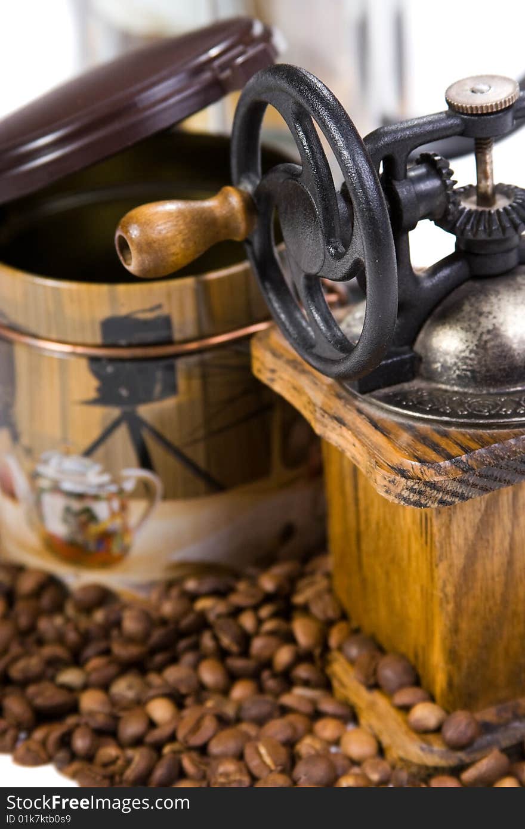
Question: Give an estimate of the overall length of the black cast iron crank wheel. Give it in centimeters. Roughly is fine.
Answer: 9 centimeters

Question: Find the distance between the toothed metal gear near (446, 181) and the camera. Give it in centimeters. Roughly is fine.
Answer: 51 centimeters

